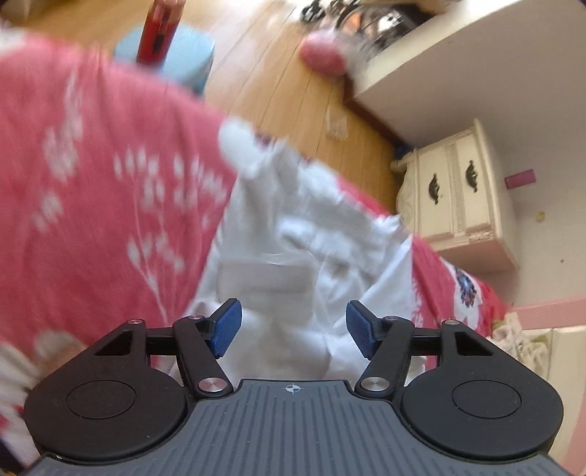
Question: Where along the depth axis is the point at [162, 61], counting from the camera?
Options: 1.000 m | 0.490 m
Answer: 0.490 m

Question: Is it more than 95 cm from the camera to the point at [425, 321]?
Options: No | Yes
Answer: No

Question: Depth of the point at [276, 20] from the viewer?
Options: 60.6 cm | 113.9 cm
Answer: 113.9 cm

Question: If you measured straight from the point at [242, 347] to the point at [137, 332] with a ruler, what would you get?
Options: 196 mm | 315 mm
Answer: 196 mm

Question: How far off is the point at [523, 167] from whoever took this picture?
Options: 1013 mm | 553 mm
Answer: 1013 mm

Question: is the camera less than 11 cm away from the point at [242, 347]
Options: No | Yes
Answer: No

